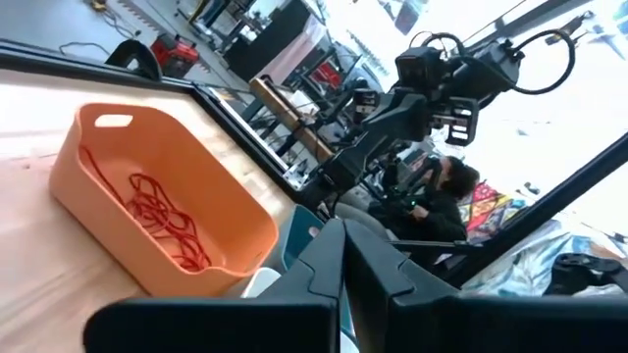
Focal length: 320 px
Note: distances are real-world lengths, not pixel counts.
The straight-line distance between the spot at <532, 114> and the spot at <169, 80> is 4.199 m.
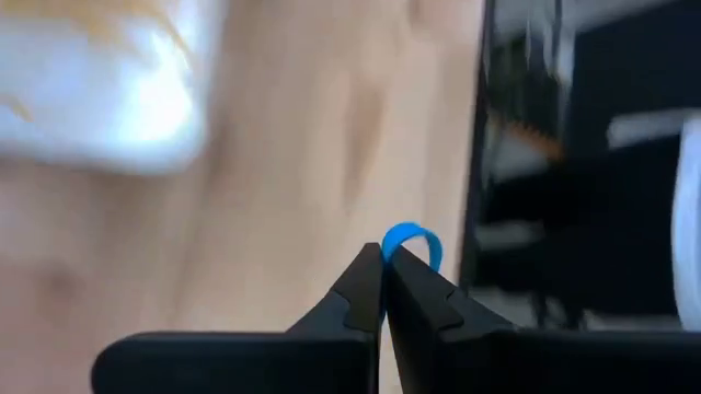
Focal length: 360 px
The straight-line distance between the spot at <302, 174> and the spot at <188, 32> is 0.109 m.
